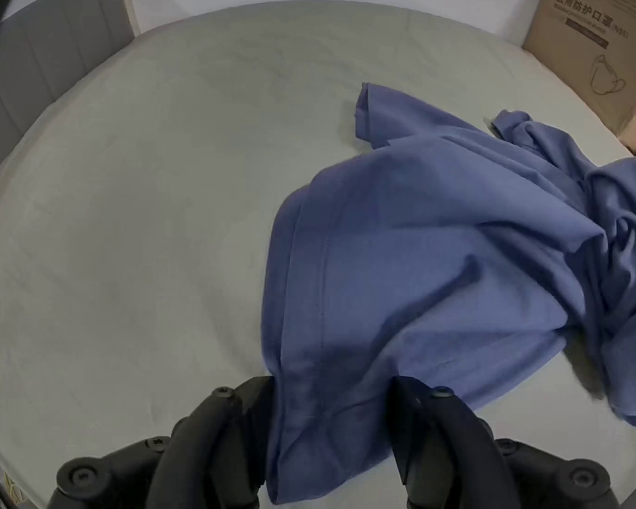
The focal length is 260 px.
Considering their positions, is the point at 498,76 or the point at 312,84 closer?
the point at 312,84

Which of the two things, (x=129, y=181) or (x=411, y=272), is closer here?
(x=411, y=272)

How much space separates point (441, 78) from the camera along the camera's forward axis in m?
0.252

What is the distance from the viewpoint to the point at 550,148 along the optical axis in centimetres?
16.1

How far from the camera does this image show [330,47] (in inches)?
11.41

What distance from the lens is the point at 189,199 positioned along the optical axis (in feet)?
0.512

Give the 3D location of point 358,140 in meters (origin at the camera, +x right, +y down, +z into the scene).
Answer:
(0.029, -0.085, 0.181)

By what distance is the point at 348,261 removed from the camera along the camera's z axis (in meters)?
0.142

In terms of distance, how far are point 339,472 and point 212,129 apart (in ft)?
0.845

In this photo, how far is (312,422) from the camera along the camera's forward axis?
11.9cm

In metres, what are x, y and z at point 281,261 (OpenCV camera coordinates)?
(-0.019, 0.003, 0.133)

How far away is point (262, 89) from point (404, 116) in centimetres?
13.9

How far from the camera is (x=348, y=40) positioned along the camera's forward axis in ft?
1.015

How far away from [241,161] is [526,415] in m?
0.245

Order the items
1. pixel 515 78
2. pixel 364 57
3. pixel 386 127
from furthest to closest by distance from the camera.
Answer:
1. pixel 515 78
2. pixel 364 57
3. pixel 386 127

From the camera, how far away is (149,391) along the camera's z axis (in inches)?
4.01

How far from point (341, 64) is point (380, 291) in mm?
271

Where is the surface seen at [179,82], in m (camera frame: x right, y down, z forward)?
(-0.175, -0.216, 0.253)

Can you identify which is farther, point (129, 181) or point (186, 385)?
point (129, 181)

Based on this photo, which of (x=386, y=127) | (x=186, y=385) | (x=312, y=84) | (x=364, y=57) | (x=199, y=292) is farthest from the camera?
(x=364, y=57)

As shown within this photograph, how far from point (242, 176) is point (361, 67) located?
21.4 centimetres

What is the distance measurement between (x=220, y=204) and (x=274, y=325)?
8.0 cm

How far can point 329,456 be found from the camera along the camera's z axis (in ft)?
0.371
